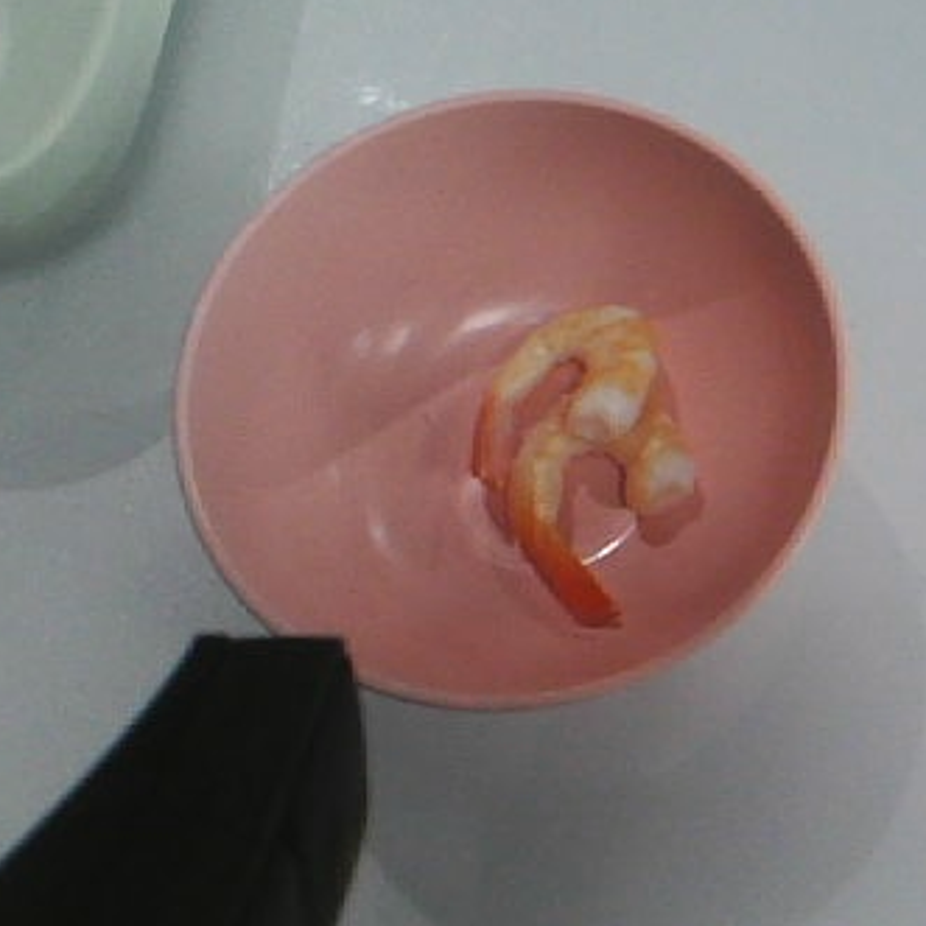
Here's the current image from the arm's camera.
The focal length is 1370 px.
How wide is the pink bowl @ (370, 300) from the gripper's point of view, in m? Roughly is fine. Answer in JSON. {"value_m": 0.13}
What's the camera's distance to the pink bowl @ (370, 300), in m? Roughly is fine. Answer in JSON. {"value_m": 0.32}
